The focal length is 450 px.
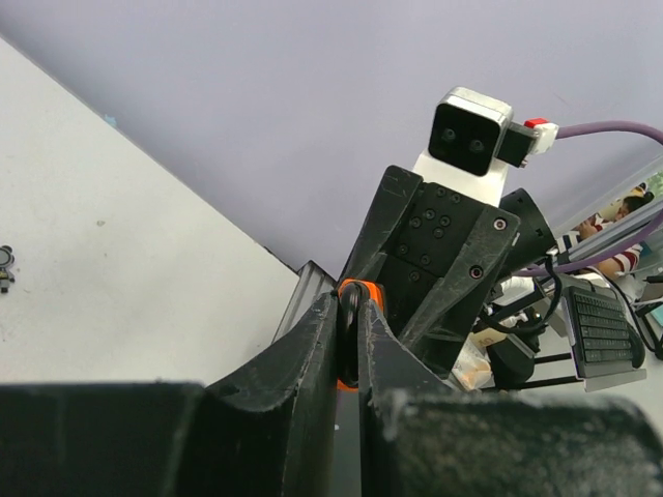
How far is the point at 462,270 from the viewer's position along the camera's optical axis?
0.231m

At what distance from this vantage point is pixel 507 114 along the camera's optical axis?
24.9cm

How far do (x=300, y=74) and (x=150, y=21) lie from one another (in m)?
0.249

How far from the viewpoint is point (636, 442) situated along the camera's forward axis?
30 millimetres

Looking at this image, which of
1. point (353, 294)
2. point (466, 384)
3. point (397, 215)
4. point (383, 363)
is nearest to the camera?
point (383, 363)

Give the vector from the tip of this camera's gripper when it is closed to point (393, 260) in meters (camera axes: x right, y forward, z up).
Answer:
(0.031, 0.115, 0.012)

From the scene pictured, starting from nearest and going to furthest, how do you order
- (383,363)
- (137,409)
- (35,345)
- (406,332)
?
(137,409) < (383,363) < (406,332) < (35,345)

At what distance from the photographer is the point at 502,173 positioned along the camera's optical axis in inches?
10.58

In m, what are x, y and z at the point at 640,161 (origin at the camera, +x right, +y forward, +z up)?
(0.520, 0.713, 0.148)

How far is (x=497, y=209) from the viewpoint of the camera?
0.243 m

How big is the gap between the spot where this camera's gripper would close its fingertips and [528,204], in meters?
0.226

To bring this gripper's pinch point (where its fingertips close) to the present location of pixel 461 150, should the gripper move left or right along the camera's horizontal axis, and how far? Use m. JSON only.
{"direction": "right", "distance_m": 0.073}

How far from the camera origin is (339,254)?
917mm

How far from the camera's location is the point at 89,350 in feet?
1.864

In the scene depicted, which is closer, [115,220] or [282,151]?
[115,220]

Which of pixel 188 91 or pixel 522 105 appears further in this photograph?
pixel 188 91

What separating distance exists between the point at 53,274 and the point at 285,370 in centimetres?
61.0

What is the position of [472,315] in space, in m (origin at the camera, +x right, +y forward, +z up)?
(0.077, 0.237, -0.036)

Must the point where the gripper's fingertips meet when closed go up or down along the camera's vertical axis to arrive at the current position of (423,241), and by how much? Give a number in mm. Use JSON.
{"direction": "up", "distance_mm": 23}

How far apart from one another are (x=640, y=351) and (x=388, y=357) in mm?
1034

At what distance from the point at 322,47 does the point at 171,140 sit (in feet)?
1.094

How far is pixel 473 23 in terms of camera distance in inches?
25.09

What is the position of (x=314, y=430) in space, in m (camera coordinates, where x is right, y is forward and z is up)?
(-0.003, 0.077, -0.031)

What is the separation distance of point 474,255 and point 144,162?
0.704 m

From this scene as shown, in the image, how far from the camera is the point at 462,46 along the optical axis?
656 mm

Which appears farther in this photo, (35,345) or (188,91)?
(188,91)

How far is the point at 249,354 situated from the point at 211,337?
0.218ft
